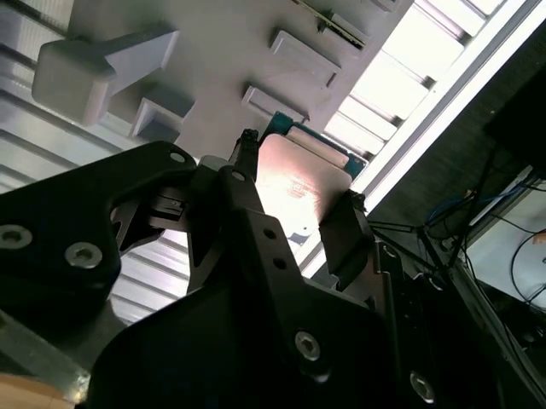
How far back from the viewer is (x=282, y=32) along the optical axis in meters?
0.25

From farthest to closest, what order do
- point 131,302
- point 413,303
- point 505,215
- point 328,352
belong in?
1. point 505,215
2. point 131,302
3. point 413,303
4. point 328,352

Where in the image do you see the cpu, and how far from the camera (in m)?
[299,183], 0.148 m

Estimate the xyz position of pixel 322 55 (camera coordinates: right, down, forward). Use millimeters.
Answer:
(39, -114, 262)

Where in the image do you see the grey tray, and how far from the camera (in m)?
(222, 51), 0.268 m

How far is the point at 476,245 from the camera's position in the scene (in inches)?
49.57

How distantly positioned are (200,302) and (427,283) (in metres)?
0.07

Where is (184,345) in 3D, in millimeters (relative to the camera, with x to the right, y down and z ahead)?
(-16, 26, 61)

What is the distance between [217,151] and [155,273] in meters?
0.19

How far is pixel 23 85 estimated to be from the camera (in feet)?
0.96

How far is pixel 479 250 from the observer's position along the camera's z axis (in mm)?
1272

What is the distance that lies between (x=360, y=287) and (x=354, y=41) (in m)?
0.20

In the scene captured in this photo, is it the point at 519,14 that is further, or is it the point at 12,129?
the point at 12,129

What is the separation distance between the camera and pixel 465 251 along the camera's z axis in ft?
4.15

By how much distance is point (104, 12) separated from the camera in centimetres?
25.6

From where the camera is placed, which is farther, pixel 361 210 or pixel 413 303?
pixel 361 210

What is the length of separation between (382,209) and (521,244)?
20.48 inches

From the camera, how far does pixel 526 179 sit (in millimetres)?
961

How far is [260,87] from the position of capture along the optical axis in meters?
0.28
